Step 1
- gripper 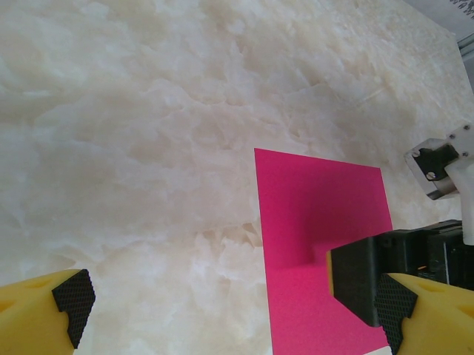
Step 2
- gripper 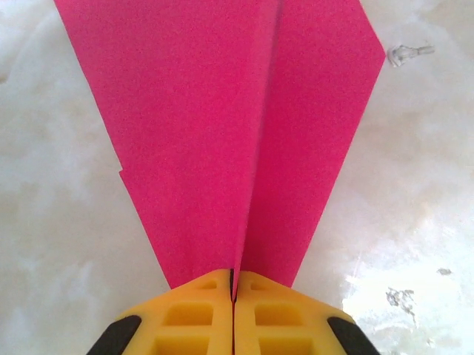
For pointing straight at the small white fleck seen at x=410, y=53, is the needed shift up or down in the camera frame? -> Up
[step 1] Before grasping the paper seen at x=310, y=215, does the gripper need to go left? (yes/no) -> No
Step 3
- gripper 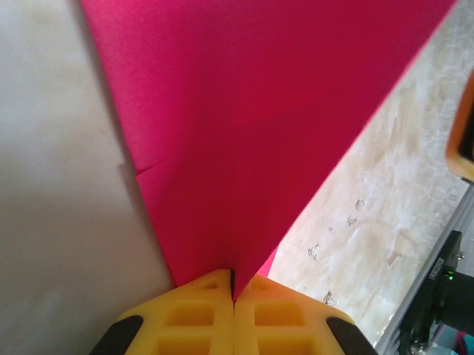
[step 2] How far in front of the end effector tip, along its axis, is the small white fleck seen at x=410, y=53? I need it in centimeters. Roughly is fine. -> Approximately 3 cm
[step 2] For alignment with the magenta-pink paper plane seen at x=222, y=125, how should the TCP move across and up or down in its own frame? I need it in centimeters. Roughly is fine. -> 0 cm to the left / 5 cm up
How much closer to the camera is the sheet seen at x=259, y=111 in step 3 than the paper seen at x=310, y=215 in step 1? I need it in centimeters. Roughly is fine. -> 19 cm
